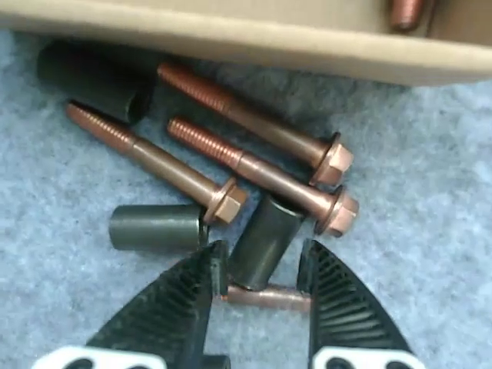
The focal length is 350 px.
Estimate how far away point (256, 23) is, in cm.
7.5
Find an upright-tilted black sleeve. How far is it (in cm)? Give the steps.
Position in the image: (265, 237)
Edge pixels: (240, 285), (287, 201)
Size in the image = sqrt((287 - 240)**2 + (285 - 201)**2) = 96 px
True size ~ 3.6 cm
Depth = focal length * true size / size in the image = 350 * 3.6 / 96 = 13.1 cm
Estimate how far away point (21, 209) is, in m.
0.15
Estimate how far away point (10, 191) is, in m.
0.14
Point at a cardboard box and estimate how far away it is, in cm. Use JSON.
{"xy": [231, 39], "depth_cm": 7.6}
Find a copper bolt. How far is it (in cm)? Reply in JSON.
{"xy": [269, 297], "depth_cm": 13.4}
